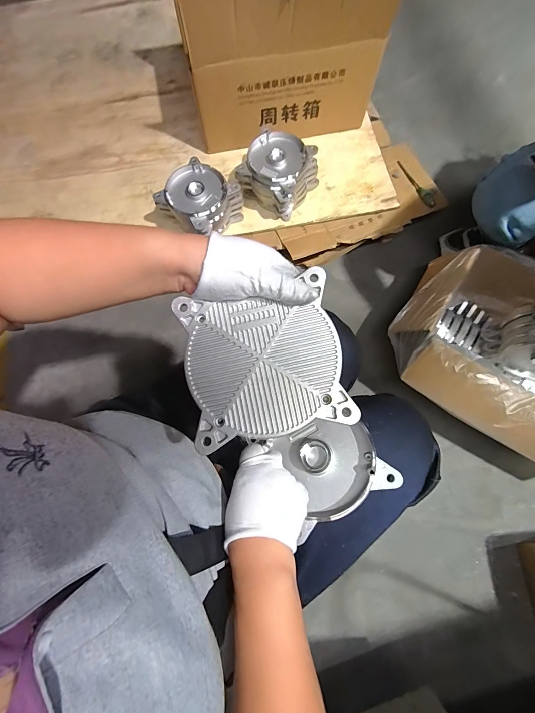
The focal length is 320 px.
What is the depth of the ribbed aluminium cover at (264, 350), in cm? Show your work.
Edge pixels: (185, 376), (341, 345)
Real size ≈ 14.2 cm
Size in pixels = sqrt((341 - 185)^2 + (376 - 345)^2) = 159 px
Distance from the camera = focal length * real size / size in pixels = 320 * 14.2 / 159 = 28.6 cm
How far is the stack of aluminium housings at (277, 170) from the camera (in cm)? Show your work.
Edge pixels: (315, 145), (264, 208)
Real size ≈ 19.2 cm
Size in pixels = sqrt((315 - 264)^2 + (208 - 145)^2) = 81 px
Distance from the camera = focal length * real size / size in pixels = 320 * 19.2 / 81 = 75.9 cm
